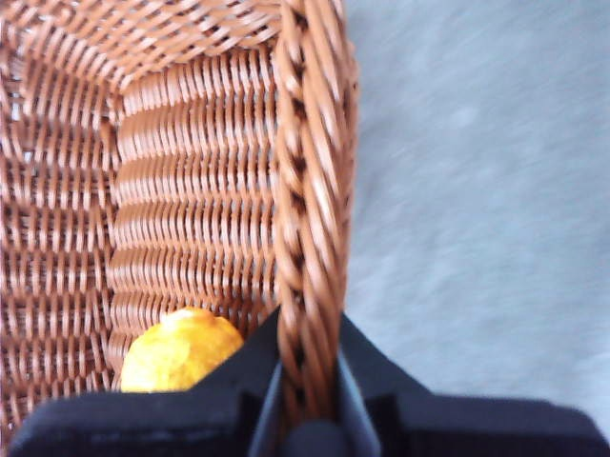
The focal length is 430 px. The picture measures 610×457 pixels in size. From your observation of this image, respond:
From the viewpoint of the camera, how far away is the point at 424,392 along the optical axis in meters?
0.080

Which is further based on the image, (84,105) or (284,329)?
(84,105)

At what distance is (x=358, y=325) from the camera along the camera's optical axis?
25.1 cm

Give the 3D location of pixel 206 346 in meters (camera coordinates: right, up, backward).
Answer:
(-0.039, -0.044, -0.159)

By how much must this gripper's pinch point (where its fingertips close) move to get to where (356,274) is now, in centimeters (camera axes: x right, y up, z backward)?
(2.7, -0.3, -12.2)

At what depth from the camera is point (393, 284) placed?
0.244 meters

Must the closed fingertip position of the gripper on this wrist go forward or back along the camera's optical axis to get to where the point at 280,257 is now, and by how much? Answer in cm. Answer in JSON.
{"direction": "back", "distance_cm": 3.7}

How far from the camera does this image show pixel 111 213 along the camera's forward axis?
0.242 meters

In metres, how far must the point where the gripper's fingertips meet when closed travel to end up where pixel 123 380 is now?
0.080

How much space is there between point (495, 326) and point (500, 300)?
1.3 centimetres

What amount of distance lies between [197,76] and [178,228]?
0.074m

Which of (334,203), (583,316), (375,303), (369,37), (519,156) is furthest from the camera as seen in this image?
(369,37)

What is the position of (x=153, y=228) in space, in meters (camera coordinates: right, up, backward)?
(-0.080, -0.001, -0.216)

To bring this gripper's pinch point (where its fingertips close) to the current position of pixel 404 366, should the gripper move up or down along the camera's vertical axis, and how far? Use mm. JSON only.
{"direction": "down", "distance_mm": 50}

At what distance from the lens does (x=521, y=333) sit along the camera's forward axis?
0.212 m

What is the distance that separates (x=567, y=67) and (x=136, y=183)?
0.229 meters

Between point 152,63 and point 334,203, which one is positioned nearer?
point 334,203

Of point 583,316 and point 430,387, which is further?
point 430,387

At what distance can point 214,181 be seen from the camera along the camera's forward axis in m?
0.196

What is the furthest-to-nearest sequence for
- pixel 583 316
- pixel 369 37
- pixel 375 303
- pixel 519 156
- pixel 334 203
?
pixel 369 37
pixel 375 303
pixel 519 156
pixel 583 316
pixel 334 203

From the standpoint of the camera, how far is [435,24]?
252 mm

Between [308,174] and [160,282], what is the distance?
142mm

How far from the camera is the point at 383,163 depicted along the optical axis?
256 millimetres

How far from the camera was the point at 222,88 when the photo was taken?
0.200 m

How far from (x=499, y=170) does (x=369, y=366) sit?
0.171 metres

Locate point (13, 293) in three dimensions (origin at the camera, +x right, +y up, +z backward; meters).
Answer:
(-0.152, -0.034, -0.220)

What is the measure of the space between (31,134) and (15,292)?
0.082 m
